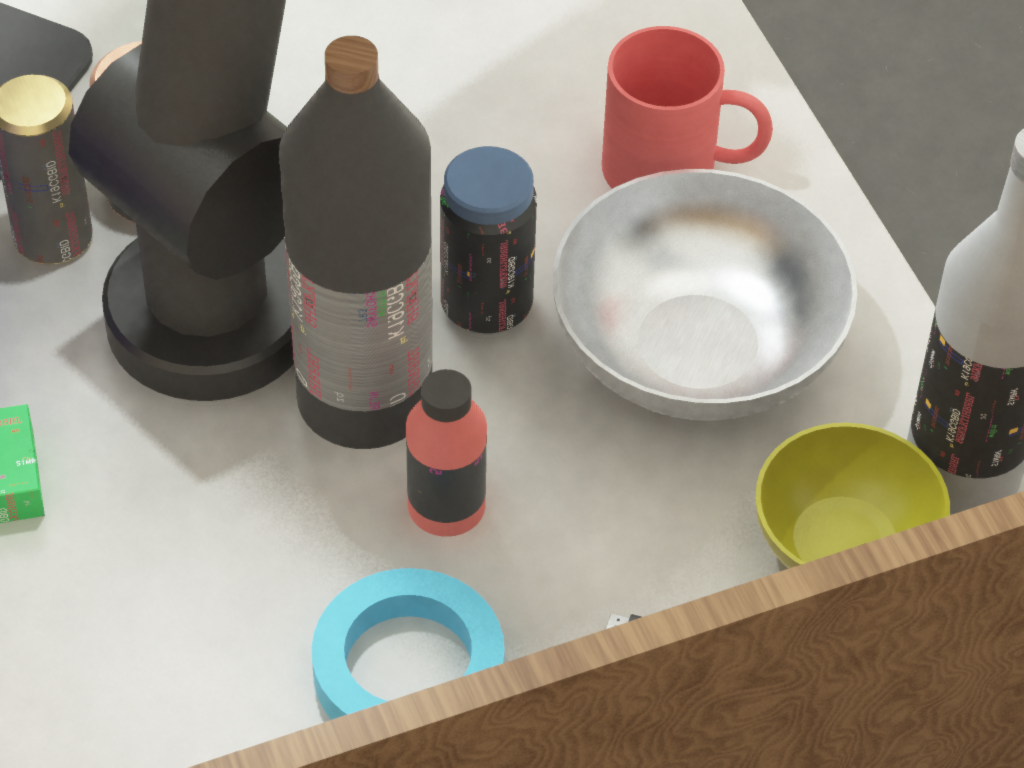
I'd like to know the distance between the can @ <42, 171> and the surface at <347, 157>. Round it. 29 centimetres.
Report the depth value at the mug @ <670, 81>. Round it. 190 centimetres.
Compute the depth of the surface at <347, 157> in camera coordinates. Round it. 157 centimetres.
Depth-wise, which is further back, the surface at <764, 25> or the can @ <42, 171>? The surface at <764, 25>.
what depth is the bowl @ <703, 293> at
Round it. 184 centimetres.
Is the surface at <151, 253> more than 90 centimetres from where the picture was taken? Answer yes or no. Yes.
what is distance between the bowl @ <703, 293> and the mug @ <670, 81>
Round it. 16 centimetres.
